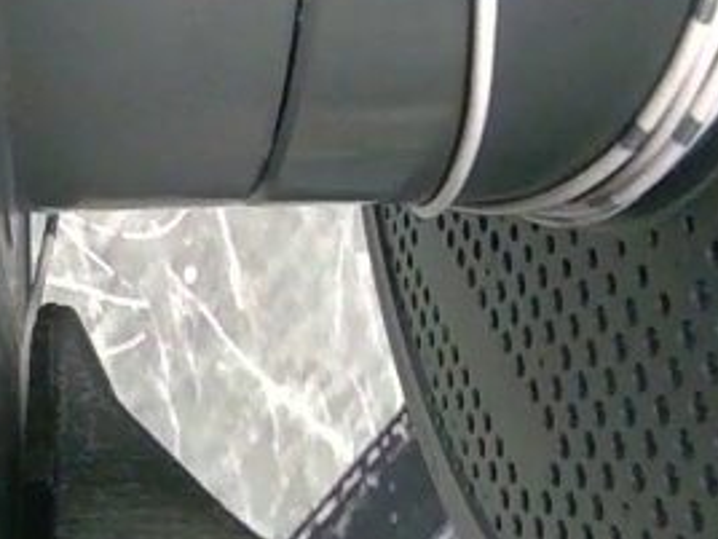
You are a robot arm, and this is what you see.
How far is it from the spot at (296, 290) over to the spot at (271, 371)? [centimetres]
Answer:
Around 4.3 centimetres
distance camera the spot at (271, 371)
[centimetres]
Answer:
Around 58.4 centimetres
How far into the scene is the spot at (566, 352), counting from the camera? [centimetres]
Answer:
Around 14.5 centimetres
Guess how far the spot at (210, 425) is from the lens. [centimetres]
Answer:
Around 55.9 centimetres
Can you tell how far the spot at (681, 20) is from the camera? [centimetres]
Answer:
Around 11.0 centimetres
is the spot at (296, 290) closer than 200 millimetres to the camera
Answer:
Nope
